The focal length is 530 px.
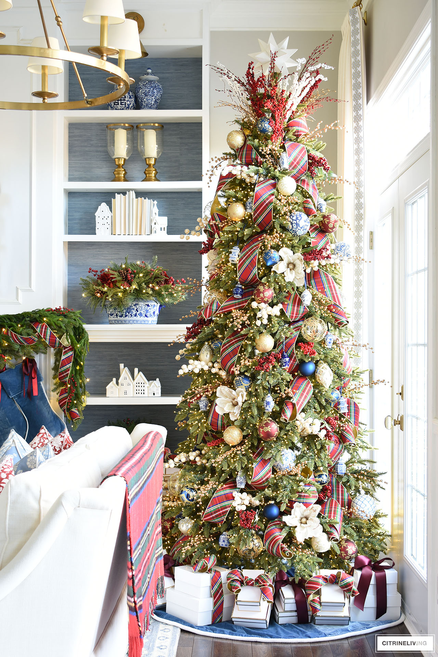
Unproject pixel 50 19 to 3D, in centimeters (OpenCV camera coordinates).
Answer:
(-113, -206, 351)

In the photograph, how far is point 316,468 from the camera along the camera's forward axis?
2.40 meters

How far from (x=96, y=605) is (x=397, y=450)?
5.71 feet

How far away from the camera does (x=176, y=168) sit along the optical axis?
3.71 metres

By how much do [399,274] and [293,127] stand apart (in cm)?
86

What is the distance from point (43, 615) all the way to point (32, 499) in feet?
0.87

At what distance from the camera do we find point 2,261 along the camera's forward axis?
11.4 ft

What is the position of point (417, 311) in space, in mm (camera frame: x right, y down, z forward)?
(877, -73, 2316)

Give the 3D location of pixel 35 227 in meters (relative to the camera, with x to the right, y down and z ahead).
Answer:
(-1.21, -0.66, 3.48)

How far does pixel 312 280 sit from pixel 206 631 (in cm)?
159

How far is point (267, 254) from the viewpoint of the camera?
7.52 feet

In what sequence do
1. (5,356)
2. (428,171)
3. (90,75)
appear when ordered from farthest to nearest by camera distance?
(90,75), (5,356), (428,171)

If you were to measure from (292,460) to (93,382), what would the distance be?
1.87 m

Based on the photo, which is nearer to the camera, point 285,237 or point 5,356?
point 285,237

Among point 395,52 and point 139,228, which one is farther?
point 139,228

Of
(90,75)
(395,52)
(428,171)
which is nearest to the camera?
(428,171)

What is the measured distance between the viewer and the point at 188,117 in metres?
3.52

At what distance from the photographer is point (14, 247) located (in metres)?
3.49

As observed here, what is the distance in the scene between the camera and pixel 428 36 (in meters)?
2.10

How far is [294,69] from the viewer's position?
3.57m

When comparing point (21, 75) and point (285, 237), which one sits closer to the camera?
point (285, 237)

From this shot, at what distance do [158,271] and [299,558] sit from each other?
1842 mm

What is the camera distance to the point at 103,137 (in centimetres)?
371
